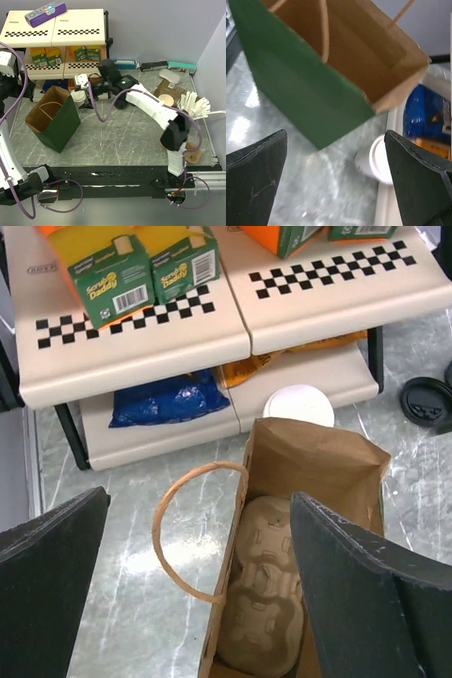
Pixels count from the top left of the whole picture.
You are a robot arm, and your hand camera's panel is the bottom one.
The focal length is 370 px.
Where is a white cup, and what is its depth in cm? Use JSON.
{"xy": [297, 402], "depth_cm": 46.7}
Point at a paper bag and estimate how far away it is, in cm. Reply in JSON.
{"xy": [325, 462], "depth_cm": 32.0}
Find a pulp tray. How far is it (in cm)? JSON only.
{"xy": [265, 602], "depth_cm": 46.4}
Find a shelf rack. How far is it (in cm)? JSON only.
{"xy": [137, 348], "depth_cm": 37.0}
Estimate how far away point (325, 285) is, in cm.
39.6
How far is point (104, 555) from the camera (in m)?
0.522
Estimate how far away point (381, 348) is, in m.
0.568
